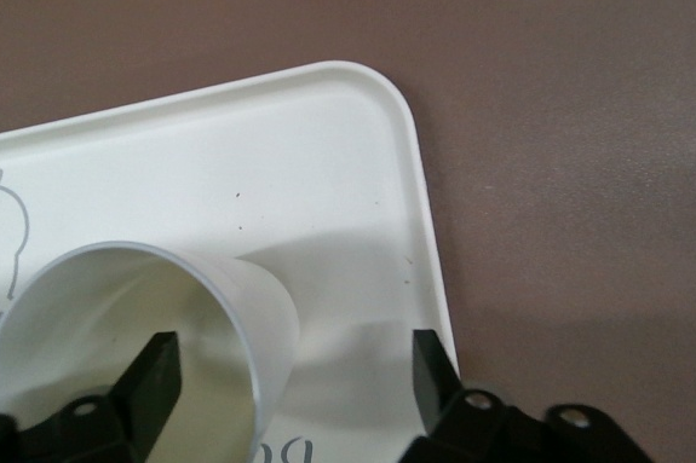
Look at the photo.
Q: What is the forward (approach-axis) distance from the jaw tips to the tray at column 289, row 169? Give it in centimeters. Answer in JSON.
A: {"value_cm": 4.2}
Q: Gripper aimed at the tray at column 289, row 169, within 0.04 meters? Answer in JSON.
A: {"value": false}
